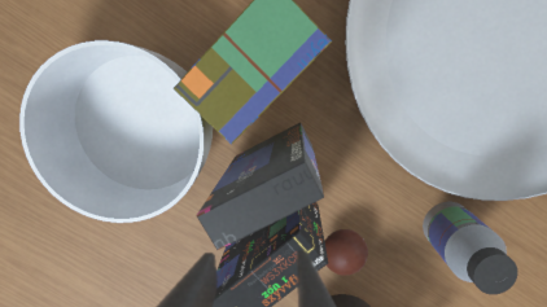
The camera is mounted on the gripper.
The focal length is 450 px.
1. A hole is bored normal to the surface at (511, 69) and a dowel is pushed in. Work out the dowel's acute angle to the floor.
90°.
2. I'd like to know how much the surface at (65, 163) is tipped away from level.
86°.
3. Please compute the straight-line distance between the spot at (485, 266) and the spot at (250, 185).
17.6 centimeters.
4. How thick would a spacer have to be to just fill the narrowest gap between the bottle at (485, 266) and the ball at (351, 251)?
5.4 centimeters.
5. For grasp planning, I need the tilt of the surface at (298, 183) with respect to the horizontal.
0°.
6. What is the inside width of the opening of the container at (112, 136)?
12.2 centimeters.
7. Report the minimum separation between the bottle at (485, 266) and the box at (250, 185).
12.0 centimeters.
